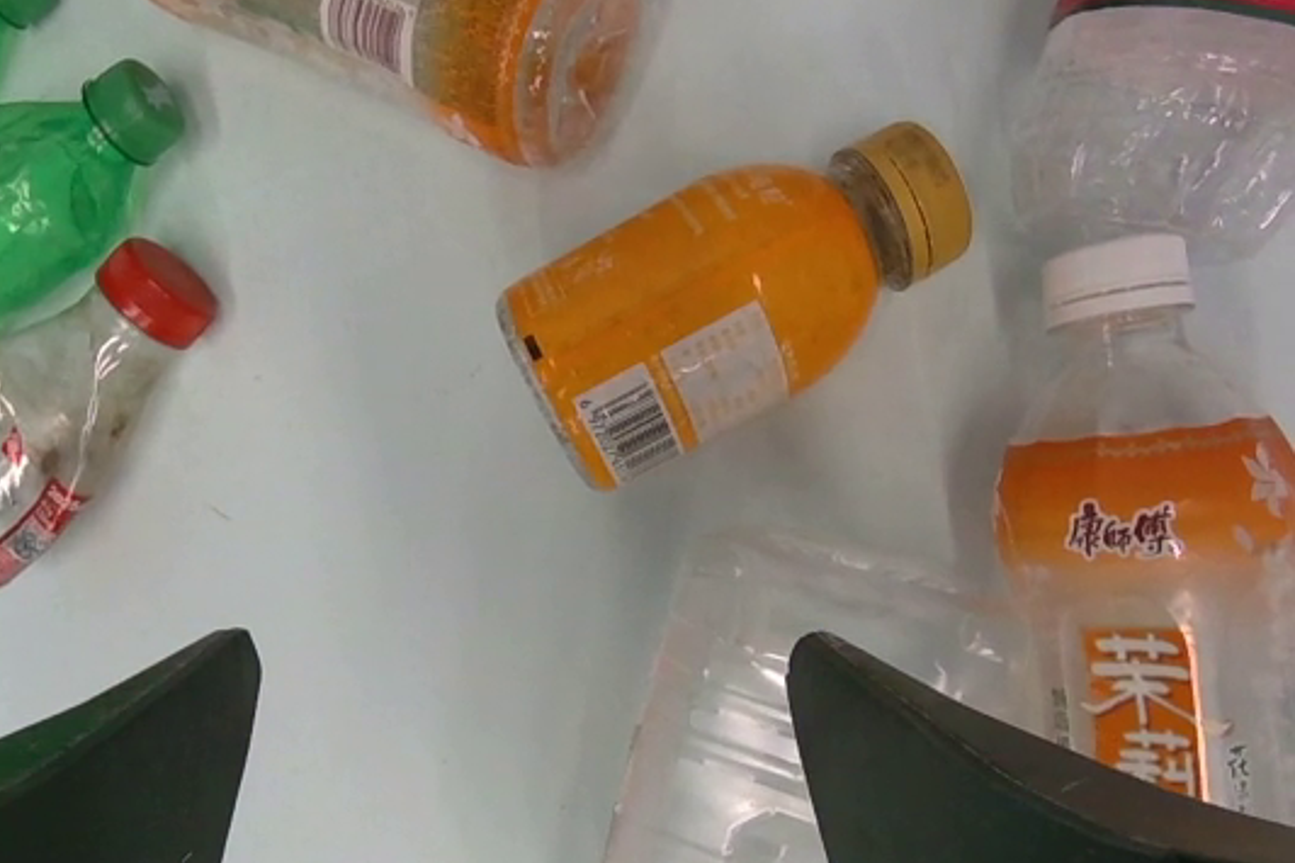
> If a cover slid in from the right edge of the image, would the orange drink bottle near column 509, row 47 be hidden before or after the stubby orange-filled bottle near column 725, row 297?
After.
> From the viewpoint of someone facing the lens, which side is the gold cap near column 909, row 161 on when compared to the orange drink bottle near column 509, row 47, left or right?
Left.
